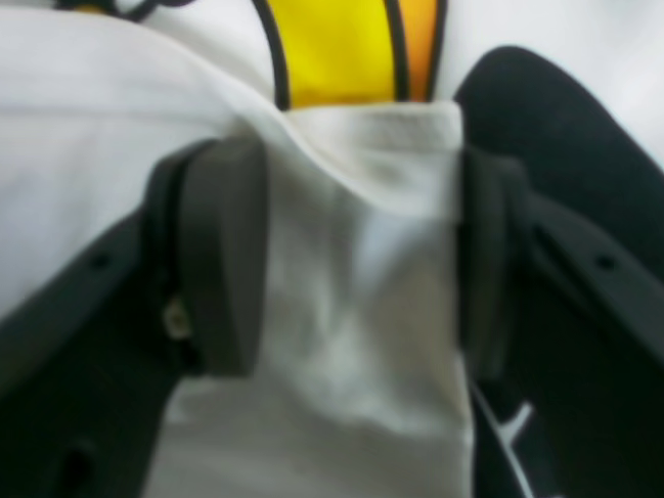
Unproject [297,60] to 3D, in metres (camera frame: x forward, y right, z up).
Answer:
(0.128, -0.008, 0.044)

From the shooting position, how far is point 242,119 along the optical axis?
0.359 feet

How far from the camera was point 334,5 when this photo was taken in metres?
0.125

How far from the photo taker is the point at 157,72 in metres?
0.113

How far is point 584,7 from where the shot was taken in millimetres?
119

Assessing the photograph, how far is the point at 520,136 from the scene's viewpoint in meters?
0.120

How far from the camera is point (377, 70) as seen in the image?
12.7 centimetres

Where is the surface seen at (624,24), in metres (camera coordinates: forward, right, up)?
(0.117, 0.064, 0.050)

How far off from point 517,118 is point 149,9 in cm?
8.7

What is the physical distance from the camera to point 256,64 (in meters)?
0.126

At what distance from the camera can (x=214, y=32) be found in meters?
0.126

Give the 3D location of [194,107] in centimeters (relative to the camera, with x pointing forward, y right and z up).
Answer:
(11.2, -2.7, 2.9)

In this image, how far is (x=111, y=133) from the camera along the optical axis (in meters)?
0.115
